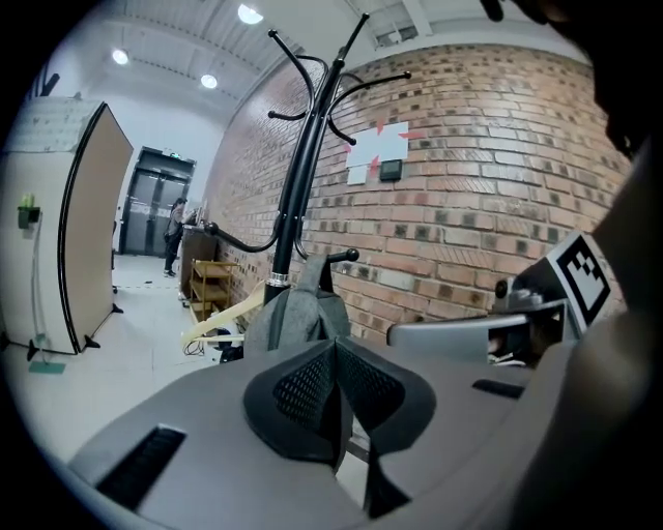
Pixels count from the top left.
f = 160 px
Query: Depth-wise, point (x=349, y=149) or point (x=381, y=280): which comes first?
Result: point (x=381, y=280)
Query: distance from camera to the coat rack, in cm? Leave out the unit.
Result: 27.2
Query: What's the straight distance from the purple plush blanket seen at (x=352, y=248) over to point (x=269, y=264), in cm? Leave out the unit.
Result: not found
Query: Say whether point (x=322, y=234) sits closer to the lens than point (x=455, y=175) does. (yes/no)
Result: no
